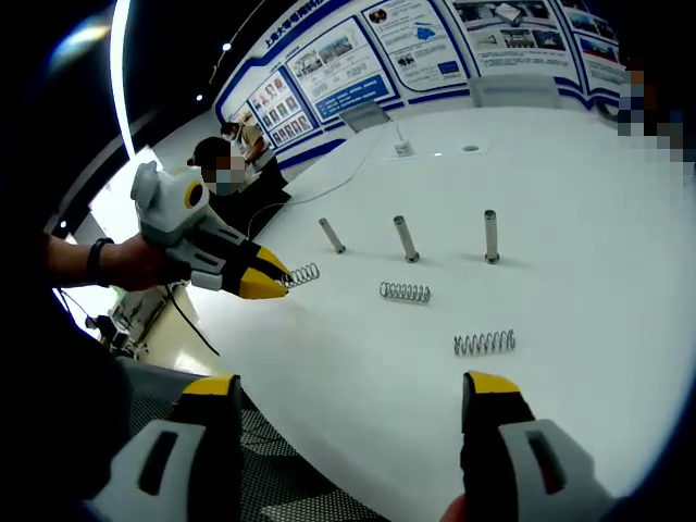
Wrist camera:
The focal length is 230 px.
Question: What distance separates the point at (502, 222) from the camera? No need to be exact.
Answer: 24 cm

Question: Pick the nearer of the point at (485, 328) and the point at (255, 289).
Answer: the point at (485, 328)

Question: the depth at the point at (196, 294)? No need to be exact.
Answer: 53 cm

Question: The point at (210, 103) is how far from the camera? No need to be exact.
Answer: 297 cm

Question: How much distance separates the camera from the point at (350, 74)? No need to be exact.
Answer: 177 cm

